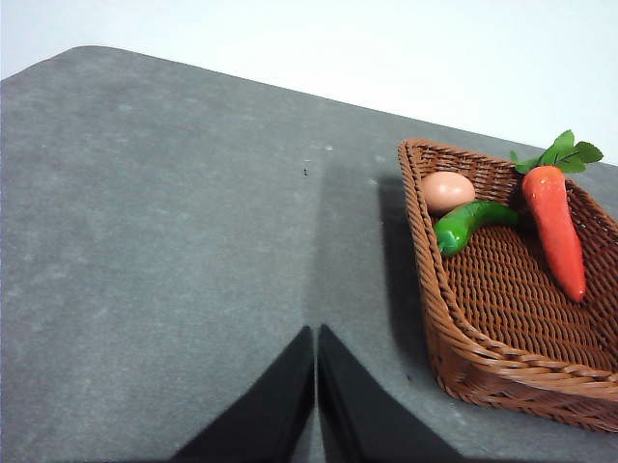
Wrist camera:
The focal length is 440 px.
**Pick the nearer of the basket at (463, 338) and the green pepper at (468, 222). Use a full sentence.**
Of the basket at (463, 338) and the green pepper at (468, 222), nearest the camera position is the basket.

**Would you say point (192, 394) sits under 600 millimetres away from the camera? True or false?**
True.

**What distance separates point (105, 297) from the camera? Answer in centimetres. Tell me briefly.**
Point (105, 297) lies at roughly 27.0 centimetres from the camera.

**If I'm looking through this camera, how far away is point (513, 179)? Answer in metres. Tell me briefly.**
The camera sees point (513, 179) at a depth of 0.458 metres.

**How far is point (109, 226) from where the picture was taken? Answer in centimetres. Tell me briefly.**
Along the camera's viewing axis, point (109, 226) is 32.6 centimetres out.

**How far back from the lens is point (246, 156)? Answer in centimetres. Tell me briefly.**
In camera coordinates, point (246, 156) has a depth of 47.2 centimetres.

